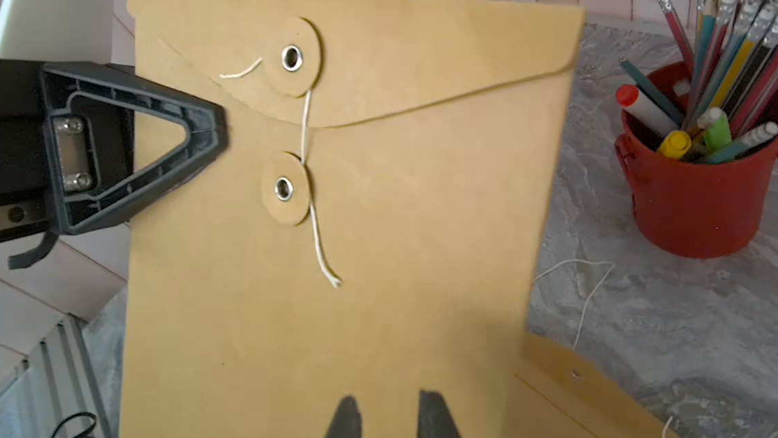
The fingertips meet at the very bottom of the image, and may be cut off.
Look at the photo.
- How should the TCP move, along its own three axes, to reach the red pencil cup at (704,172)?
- Right: 202 millimeters, then down: 54 millimeters, then forward: 206 millimeters
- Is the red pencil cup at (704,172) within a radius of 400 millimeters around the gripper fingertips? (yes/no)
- Yes
